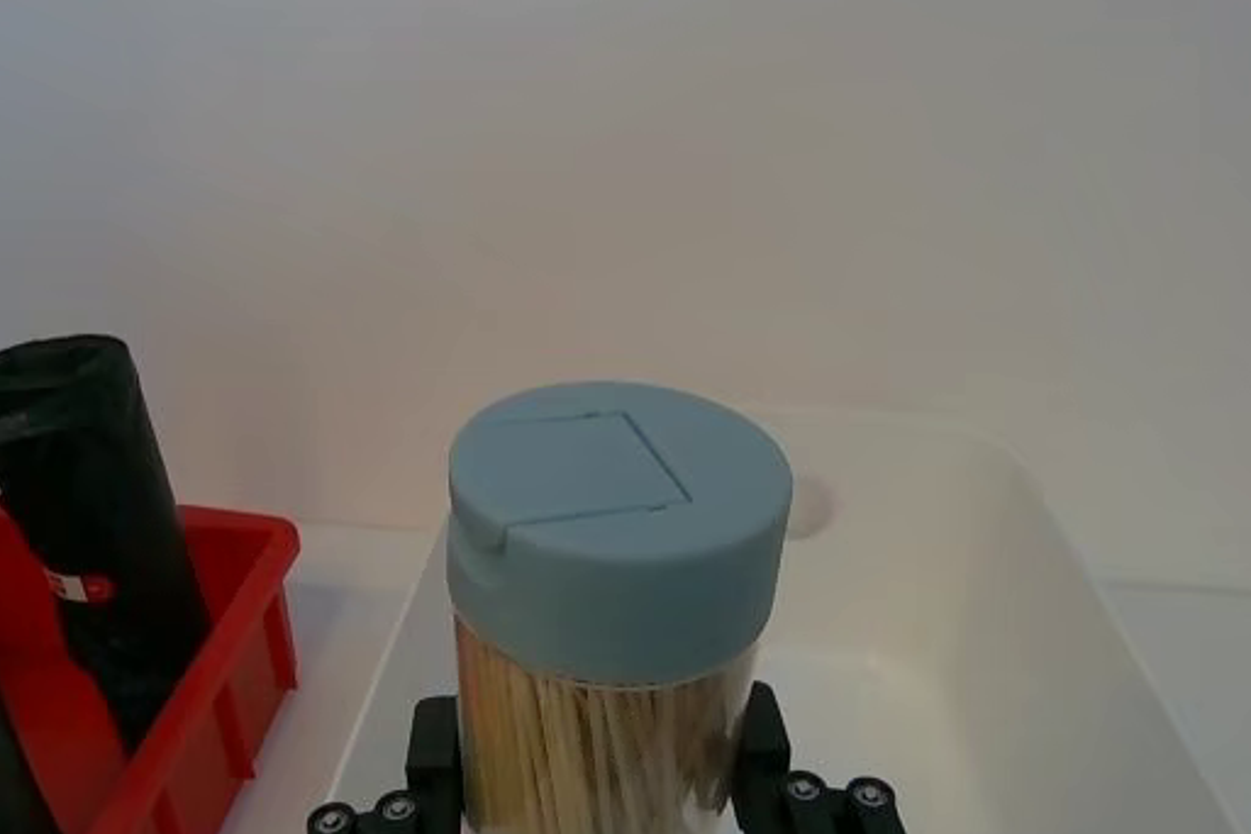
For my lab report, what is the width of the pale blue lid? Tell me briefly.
The pale blue lid: about 1.6 inches.
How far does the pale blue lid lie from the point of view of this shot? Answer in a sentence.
The camera is 4.6 inches from the pale blue lid.
